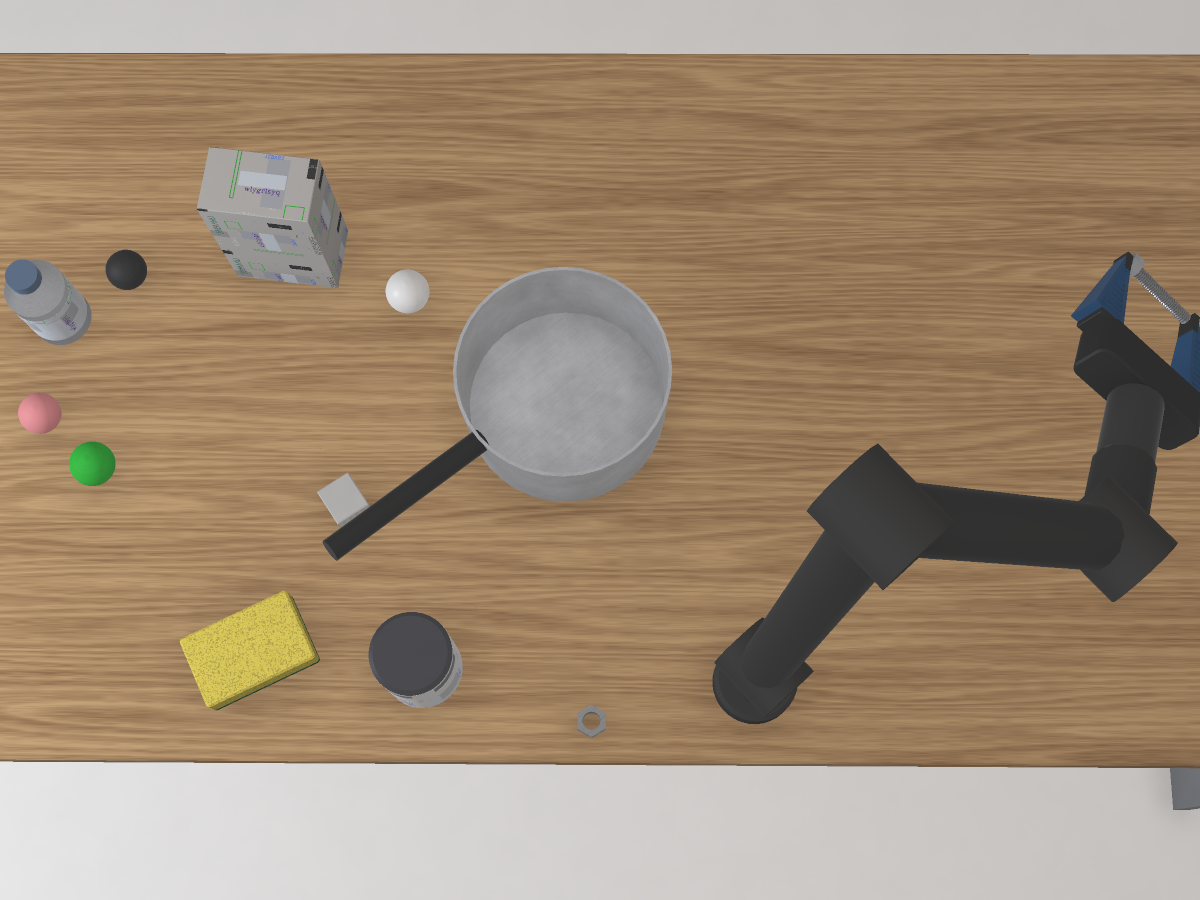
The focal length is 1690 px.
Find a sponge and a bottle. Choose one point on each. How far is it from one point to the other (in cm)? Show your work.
Sponge: at (249, 650), depth ≈ 156.7 cm
Bottle: at (46, 301), depth ≈ 158.9 cm
Gap in the image plane ≈ 37.9 cm
Depth gap = 158.9 - 156.7 = 2.2 cm
Distance = sqrt(gap in the image plane^2 + depth gap^2) = sqrt(37.9^2 + 2.2^2) = 38.0 cm
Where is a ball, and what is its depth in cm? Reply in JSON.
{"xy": [39, 413], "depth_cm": 162.0}
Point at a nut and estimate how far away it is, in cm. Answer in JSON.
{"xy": [584, 714], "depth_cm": 156.7}
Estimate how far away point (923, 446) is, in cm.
164.3
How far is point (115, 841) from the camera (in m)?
2.17
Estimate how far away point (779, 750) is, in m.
1.57
